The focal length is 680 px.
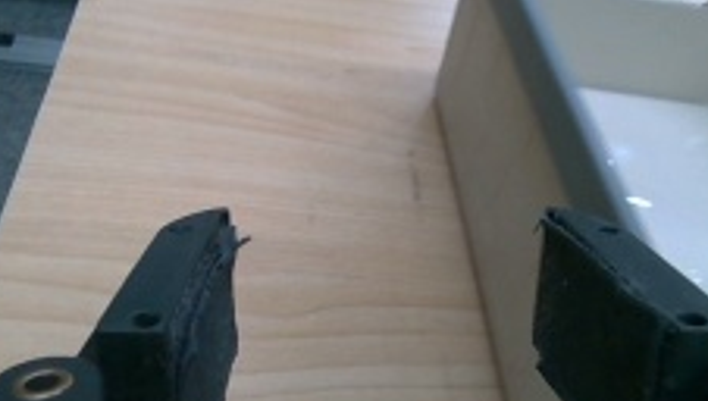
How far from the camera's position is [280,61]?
316mm

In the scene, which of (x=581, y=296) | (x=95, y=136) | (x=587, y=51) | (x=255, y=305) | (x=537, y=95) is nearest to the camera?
(x=581, y=296)

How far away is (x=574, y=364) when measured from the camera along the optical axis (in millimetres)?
91

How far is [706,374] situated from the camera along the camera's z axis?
72mm

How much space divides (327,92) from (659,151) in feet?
0.51

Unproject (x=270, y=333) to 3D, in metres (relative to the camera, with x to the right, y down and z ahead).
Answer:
(-0.026, 0.042, 0.211)

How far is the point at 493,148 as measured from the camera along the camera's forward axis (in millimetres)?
234

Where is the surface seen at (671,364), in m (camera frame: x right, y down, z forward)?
(0.033, 0.017, 0.072)

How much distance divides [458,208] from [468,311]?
50 mm

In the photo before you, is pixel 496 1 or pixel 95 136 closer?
pixel 496 1

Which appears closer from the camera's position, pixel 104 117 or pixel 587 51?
pixel 104 117

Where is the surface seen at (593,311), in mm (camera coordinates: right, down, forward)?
(30, 14, 86)

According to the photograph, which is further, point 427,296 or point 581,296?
point 427,296

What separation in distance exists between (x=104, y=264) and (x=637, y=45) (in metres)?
0.27

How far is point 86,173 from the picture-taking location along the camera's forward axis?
0.24 m

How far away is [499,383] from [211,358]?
153 millimetres

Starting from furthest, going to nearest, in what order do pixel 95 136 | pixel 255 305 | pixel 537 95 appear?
pixel 95 136 > pixel 255 305 > pixel 537 95

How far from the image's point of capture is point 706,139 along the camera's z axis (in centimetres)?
34.0

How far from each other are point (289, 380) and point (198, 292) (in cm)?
12.8

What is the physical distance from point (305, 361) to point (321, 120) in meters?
0.12

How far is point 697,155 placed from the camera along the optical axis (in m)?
0.33

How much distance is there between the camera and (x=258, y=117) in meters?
0.28

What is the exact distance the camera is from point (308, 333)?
214 mm
